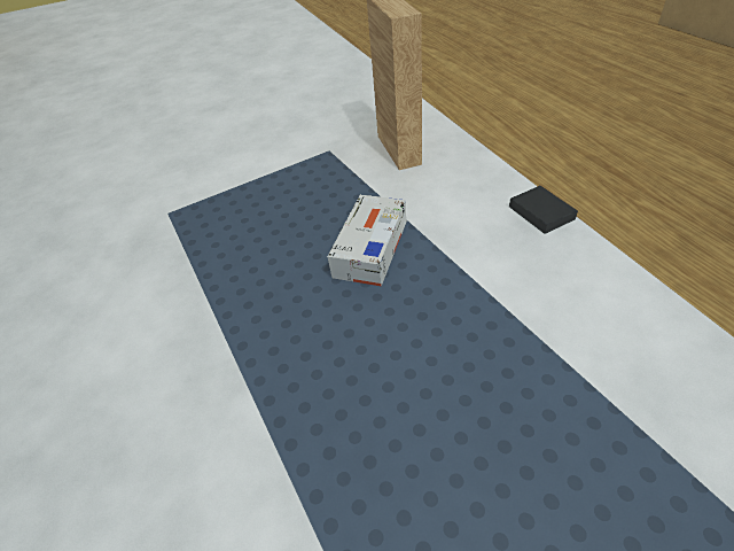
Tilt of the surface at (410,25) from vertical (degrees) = 0°
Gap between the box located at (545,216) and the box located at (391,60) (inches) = 5.2 in
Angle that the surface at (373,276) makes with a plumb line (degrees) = 0°
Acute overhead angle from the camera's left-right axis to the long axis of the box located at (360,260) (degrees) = 72°
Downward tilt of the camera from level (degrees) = 46°
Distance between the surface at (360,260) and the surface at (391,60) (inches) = 8.9 in
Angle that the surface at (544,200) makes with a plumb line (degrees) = 90°
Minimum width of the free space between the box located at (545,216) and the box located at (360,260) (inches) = 4.5 in
